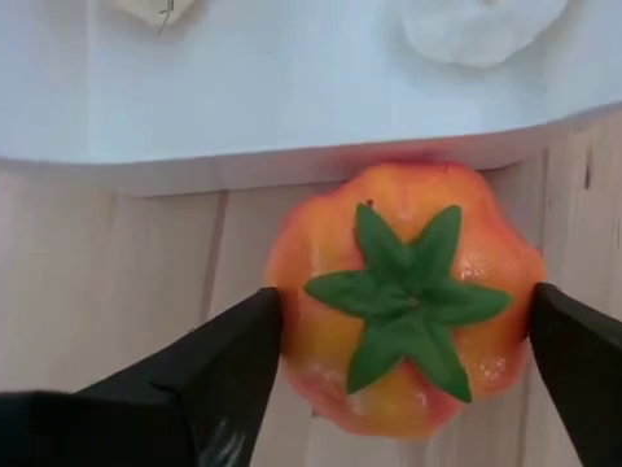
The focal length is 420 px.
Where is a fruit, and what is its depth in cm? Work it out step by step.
Location: (404, 270)
Opposite edges: (284, 369), (511, 229)
Span in the image = sqrt((511 - 284)**2 + (369 - 229)**2) = 267 px
Actual span ~ 6.7 cm
Distance = focal length * actual span / span in the image = 420 * 6.7 / 267 = 10.5 cm
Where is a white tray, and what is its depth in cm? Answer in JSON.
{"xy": [280, 91], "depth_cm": 14.2}
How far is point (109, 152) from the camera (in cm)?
14.0
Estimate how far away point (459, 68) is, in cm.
14.1
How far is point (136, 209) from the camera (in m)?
0.14
